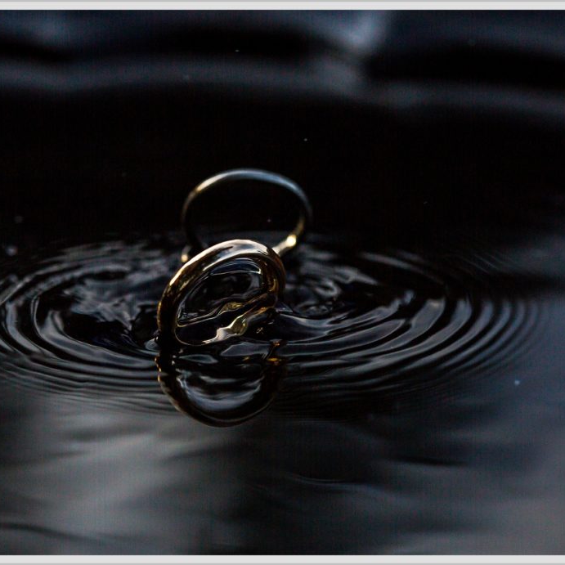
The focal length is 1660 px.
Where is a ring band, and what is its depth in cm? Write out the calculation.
Pixel: (205, 268)
Opposite edges: (157, 316), (275, 253)
Size in pixels = √((275 - 157)² + (316 - 253)²) = 134 px
Real size ≈ 2.0 cm
Distance from the camera = focal length × real size / size in pixels = 1660 × 2.0 / 134 = 24.8 cm
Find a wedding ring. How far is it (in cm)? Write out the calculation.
Pixel: (246, 176)
Opposite edges: (181, 212), (307, 203)
Size in pixels = √((307 - 181)² + (212 - 203)²) = 126 px
Real size ≈ 2.2 cm
Distance from the camera = focal length × real size / size in pixels = 1660 × 2.2 / 126 = 29.0 cm
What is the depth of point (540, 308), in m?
0.276
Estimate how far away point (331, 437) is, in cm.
24.2
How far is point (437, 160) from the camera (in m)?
0.337
